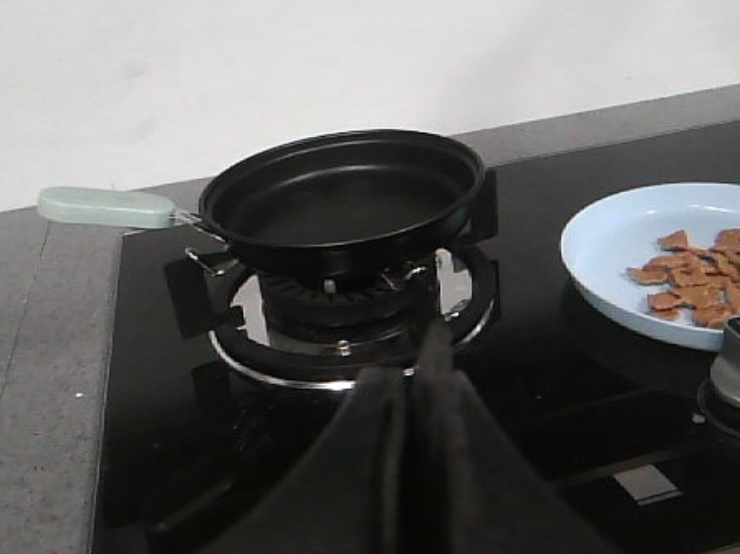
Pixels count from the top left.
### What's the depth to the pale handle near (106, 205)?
0.415 metres

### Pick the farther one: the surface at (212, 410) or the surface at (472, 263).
the surface at (472, 263)

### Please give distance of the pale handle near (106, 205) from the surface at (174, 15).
0.308 metres

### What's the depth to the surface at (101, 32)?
0.661 metres

